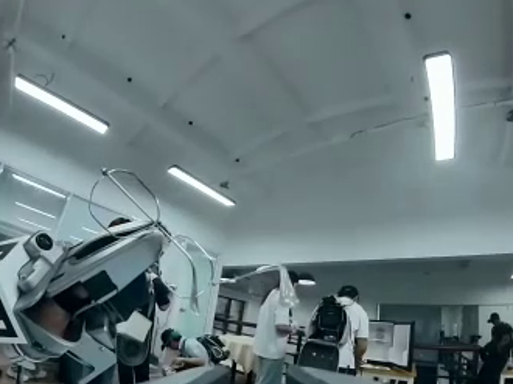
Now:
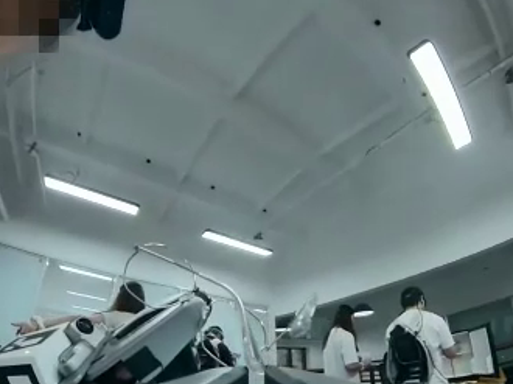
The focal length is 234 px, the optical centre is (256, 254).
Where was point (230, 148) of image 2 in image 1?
[219, 88]
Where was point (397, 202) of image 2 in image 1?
[365, 190]
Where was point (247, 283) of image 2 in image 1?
[203, 228]
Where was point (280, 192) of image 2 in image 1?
[257, 146]
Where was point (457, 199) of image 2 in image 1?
[421, 205]
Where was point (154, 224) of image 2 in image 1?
[120, 147]
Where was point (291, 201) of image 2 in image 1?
[266, 158]
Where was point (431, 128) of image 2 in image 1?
[420, 132]
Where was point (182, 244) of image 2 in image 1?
[146, 175]
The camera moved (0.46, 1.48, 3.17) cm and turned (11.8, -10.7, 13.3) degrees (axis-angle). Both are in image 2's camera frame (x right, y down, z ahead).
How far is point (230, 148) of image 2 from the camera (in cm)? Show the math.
In image 1: (219, 88)
Lens distortion: too large to triangulate
Estimated depth ≈ 291.7 cm
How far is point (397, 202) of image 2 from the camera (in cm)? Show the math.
In image 1: (365, 190)
Lens distortion: too large to triangulate
Estimated depth ≈ 323.2 cm
